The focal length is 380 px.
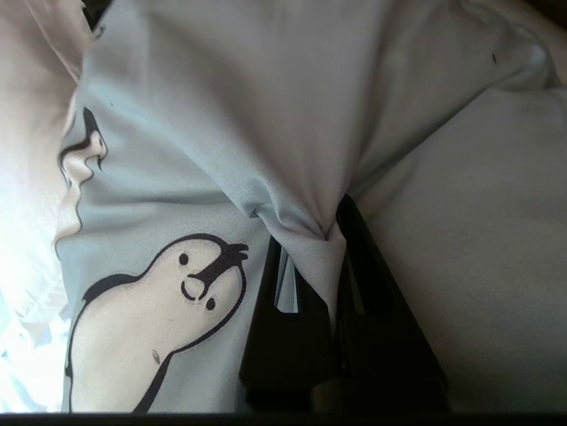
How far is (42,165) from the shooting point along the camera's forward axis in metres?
0.657

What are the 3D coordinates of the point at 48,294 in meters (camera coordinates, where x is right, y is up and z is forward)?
(-0.453, -0.158, 0.732)

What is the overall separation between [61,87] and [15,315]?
45.4 cm

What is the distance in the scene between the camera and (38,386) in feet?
2.845

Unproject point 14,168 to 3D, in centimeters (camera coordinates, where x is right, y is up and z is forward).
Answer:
(-47.3, 7.7, 66.7)

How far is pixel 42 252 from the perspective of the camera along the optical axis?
681mm

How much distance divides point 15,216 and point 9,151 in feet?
0.376

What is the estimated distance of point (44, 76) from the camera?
0.726 metres

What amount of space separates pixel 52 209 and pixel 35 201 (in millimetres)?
35

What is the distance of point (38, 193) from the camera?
656 millimetres

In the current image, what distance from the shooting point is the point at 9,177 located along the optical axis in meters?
0.669

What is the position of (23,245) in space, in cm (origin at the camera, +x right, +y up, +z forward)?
(-46.5, -5.8, 67.9)

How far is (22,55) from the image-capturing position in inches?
29.10

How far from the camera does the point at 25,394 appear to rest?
0.904 meters

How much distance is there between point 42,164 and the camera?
0.657 m
